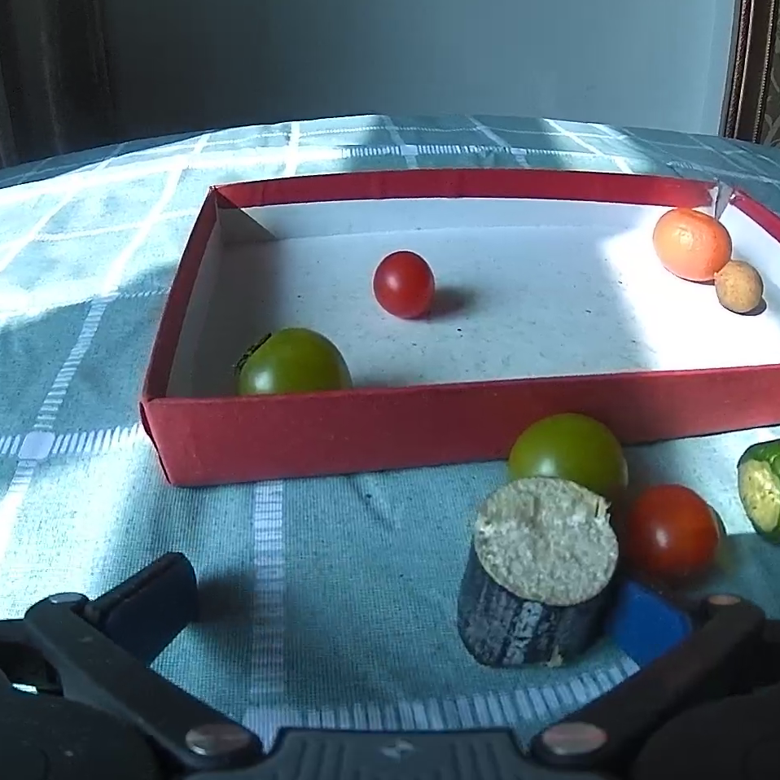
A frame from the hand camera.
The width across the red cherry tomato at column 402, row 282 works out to 0.025 metres.
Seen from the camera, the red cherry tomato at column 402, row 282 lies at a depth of 0.239 metres.
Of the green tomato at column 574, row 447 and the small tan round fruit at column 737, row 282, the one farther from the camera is the small tan round fruit.
